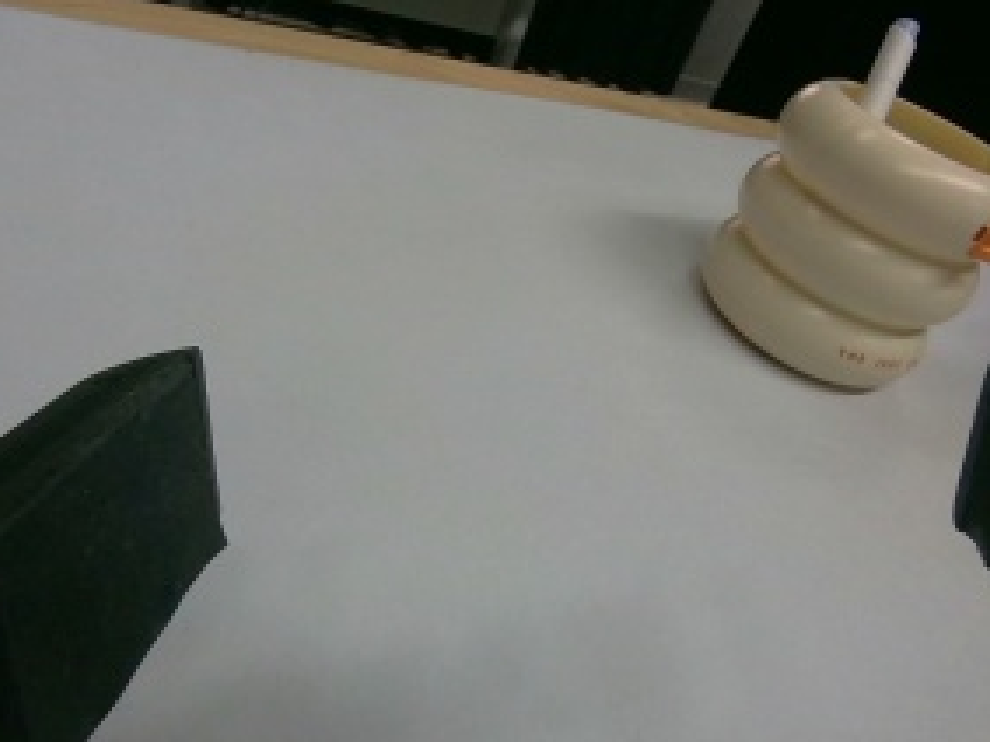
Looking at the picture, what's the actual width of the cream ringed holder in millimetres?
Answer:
98
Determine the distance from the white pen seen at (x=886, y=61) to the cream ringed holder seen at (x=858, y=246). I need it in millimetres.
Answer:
73
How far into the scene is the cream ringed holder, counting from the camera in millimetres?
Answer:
279
